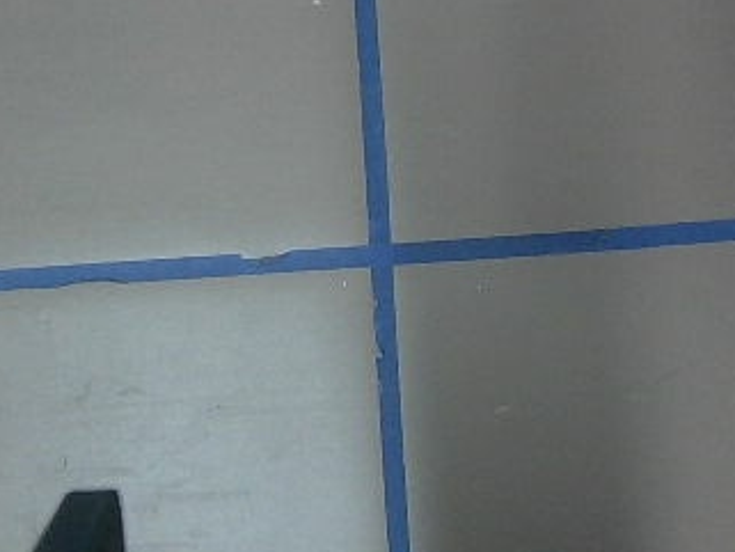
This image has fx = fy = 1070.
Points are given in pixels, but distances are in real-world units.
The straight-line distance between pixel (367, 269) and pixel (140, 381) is 11.5 centimetres.
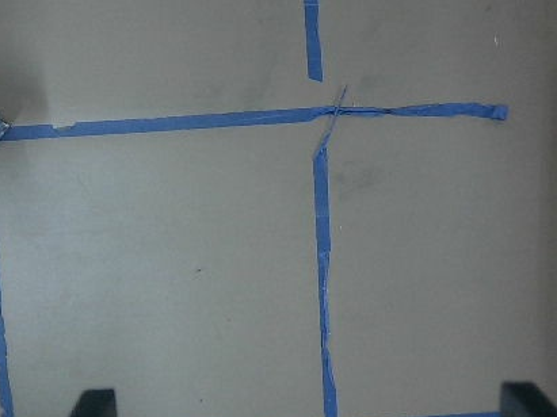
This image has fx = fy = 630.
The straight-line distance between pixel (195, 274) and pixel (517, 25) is 28.9 centimetres.
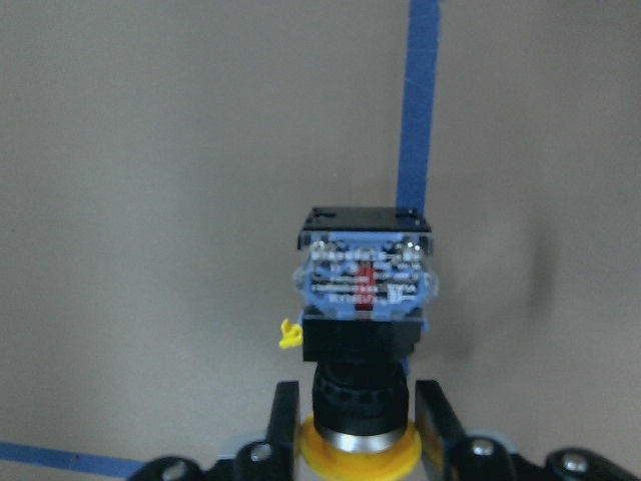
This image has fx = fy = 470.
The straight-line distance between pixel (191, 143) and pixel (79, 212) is 5.5 centimetres.
